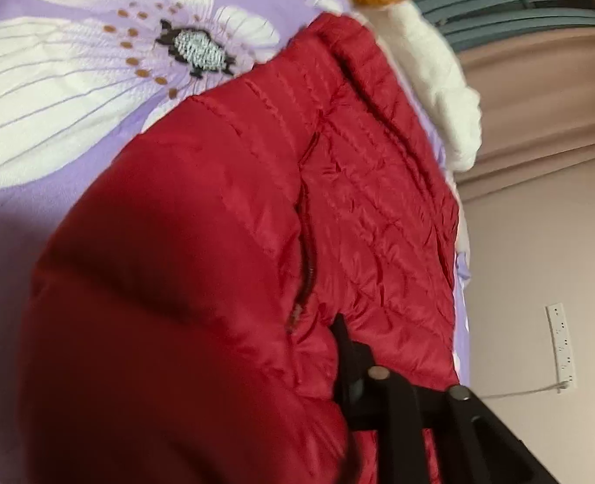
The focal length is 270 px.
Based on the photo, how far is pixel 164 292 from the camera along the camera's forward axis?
0.063 m

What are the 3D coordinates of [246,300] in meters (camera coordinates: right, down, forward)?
(-0.015, 0.017, 0.077)

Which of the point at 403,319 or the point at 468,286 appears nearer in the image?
the point at 403,319

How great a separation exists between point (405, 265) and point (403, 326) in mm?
48

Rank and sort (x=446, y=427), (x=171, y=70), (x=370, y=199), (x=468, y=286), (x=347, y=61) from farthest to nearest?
1. (x=468, y=286)
2. (x=347, y=61)
3. (x=370, y=199)
4. (x=171, y=70)
5. (x=446, y=427)

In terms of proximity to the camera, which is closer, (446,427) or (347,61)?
(446,427)

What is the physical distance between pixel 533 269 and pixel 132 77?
139.4 centimetres

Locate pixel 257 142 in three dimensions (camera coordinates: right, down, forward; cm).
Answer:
(-1.9, -4.8, 12.3)

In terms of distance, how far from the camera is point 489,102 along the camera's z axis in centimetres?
97.9

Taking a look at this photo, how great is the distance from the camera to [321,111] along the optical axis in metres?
0.196

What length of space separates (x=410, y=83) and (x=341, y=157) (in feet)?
1.748

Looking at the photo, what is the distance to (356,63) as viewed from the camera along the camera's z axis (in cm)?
23.3

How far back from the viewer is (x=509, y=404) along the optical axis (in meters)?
0.603

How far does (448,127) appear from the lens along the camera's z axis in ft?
1.857

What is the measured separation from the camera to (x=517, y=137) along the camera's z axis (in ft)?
3.381

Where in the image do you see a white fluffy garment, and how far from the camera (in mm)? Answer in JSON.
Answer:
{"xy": [442, 78], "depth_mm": 520}

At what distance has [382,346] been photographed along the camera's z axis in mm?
131

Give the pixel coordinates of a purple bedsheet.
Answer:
(11,239)

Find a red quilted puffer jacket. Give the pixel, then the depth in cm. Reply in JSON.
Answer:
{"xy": [372, 196], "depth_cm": 19.2}

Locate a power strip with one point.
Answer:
(561,344)

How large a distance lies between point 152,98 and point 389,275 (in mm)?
169
